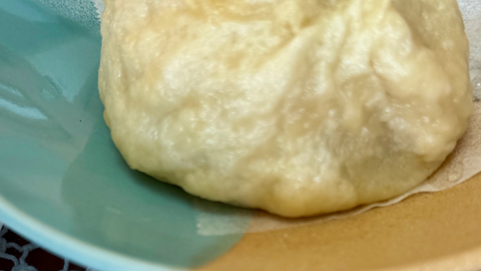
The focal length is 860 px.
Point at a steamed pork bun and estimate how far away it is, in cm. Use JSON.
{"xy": [285, 49], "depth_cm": 21.6}
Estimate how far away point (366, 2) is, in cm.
22.3
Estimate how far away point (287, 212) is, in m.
0.217
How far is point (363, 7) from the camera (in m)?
0.223
